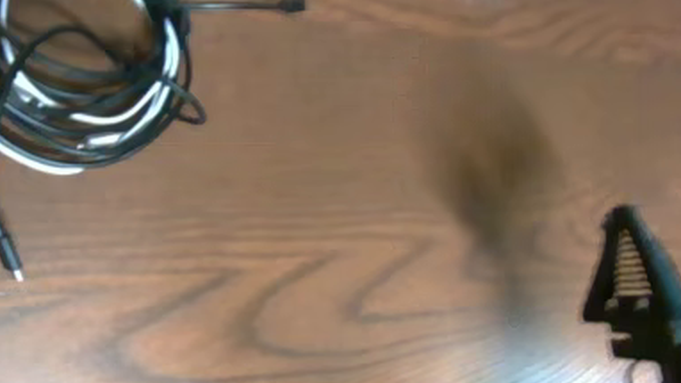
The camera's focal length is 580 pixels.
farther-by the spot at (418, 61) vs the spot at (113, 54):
0.172 m
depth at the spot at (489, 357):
0.547 m
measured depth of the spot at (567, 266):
0.637 m
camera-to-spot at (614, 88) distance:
0.727 m
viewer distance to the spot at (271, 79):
0.428 m
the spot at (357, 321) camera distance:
0.455 m
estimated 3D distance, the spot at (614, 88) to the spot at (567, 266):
0.235 m
